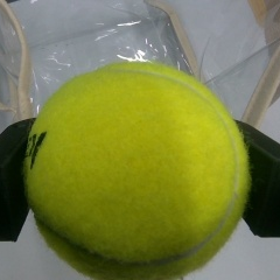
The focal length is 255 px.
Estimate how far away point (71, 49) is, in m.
0.359
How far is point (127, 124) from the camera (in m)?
0.068
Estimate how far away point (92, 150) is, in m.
0.067
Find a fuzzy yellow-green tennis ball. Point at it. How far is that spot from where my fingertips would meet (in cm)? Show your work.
Where the fingertips would meet: pixel (128, 154), depth ≈ 11.2 cm
Fuzzy yellow-green tennis ball: pixel (135, 169), depth ≈ 6.5 cm
Ahead = object depth − fingertip depth = 6.5 − 11.2 = -4.7 cm
Right of the fingertips ≈ -0.2 cm
Down from the fingertips ≈ 0.1 cm
Total distance = √(ahead² + right² + down²) = √((-4.7)² + (-0.2)² + 0.1²) = 4.7 cm
